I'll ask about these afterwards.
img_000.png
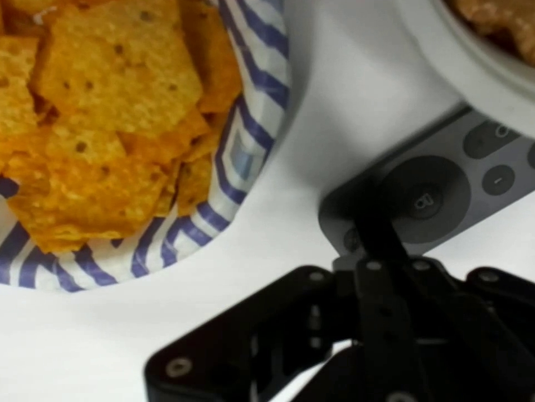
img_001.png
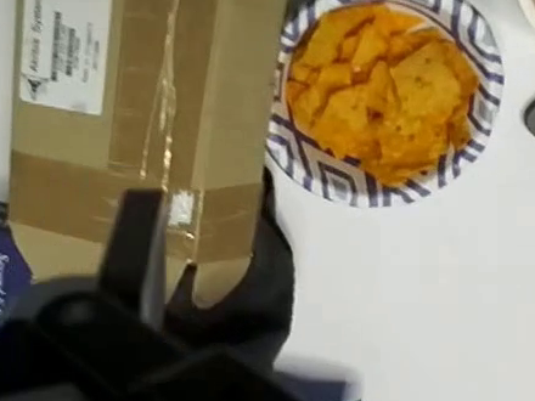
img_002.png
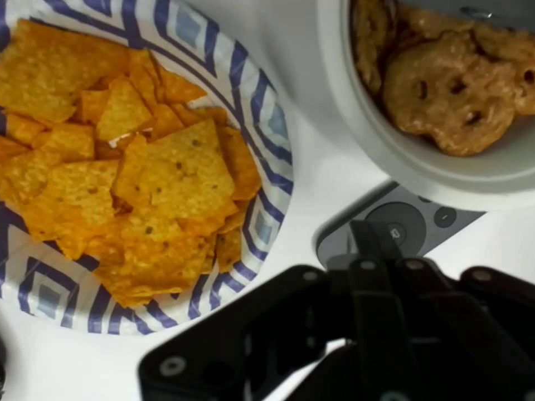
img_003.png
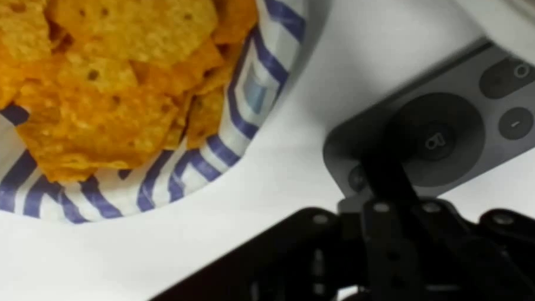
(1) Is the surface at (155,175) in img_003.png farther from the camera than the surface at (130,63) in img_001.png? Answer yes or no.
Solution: no
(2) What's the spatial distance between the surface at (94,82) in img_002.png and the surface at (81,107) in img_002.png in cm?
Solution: 1.3
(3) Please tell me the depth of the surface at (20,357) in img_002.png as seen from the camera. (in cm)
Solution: 23.6
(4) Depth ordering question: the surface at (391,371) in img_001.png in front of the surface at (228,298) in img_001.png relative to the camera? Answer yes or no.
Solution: no
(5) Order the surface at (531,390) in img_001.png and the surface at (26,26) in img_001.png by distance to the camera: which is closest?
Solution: surface at (26,26) in img_001.png
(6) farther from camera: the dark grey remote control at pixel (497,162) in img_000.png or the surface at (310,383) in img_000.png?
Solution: dark grey remote control at pixel (497,162) in img_000.png
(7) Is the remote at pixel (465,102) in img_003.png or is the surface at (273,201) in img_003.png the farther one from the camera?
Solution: surface at (273,201) in img_003.png
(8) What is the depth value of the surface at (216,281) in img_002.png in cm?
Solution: 19.2
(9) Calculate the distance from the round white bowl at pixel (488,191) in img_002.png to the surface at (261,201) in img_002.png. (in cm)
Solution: 9.6
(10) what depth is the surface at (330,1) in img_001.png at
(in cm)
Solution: 50.9
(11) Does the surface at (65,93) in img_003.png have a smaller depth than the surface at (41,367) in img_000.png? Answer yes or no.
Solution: yes
